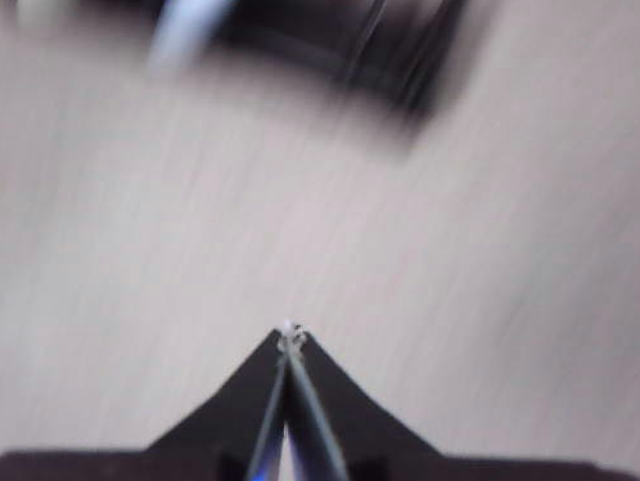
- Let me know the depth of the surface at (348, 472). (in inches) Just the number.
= 2.9
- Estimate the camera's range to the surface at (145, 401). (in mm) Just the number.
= 422
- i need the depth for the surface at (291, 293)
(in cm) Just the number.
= 45.5
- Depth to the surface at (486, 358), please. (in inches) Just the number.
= 17.4
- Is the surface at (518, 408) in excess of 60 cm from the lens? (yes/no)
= No
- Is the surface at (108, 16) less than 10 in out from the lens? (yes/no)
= No
